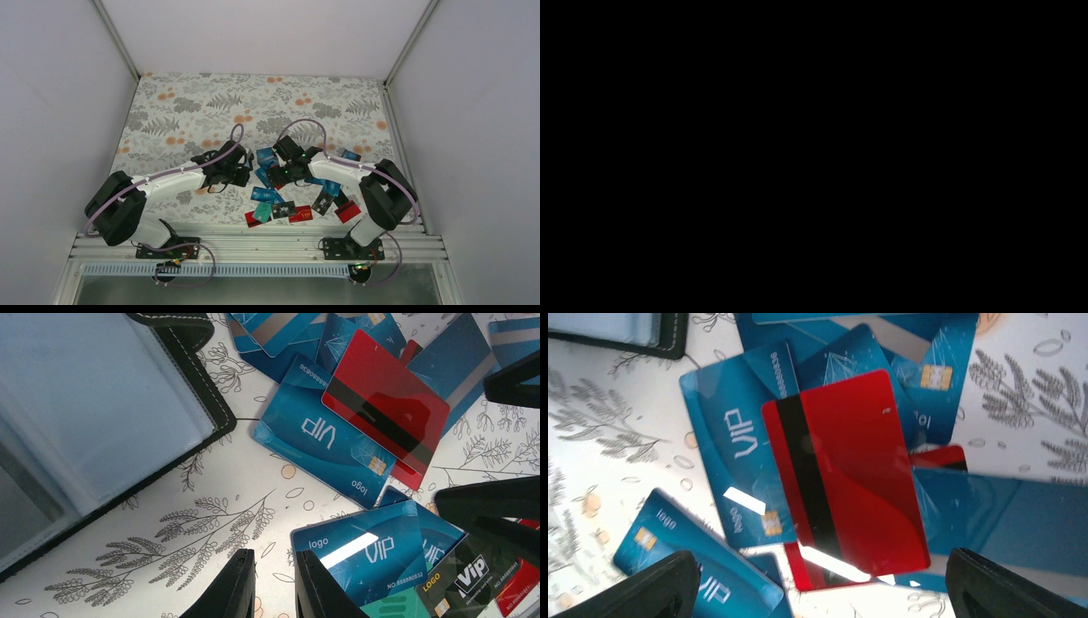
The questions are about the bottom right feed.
the red card seen at <844, 472> approach depth from fingertips:
0.032 meters
lateral correction for the red card seen at <844, 472>:
right 0.008 meters
up-down alignment to the red card seen at <844, 472>, tool frame:
up 0.020 meters
